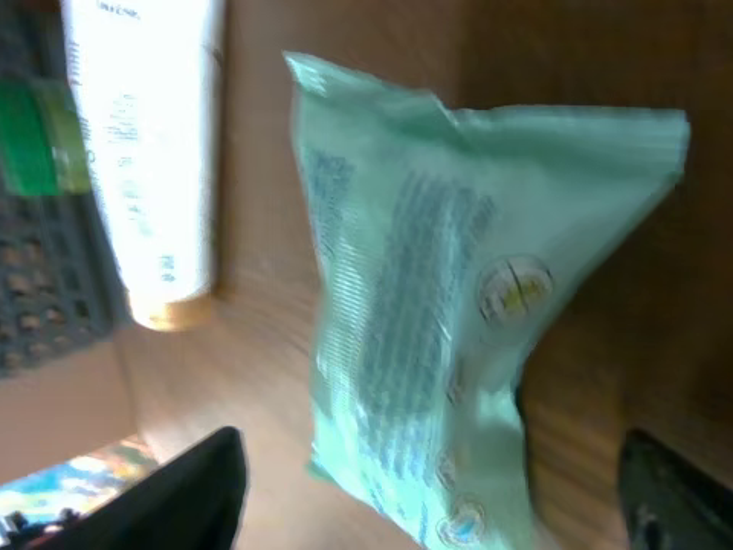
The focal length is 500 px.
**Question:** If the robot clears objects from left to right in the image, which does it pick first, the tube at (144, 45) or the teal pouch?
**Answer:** the tube

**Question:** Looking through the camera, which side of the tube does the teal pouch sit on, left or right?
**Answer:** right

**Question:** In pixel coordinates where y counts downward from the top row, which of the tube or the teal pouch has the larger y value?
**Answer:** the teal pouch

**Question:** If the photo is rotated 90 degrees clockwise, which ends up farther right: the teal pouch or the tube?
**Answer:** the tube

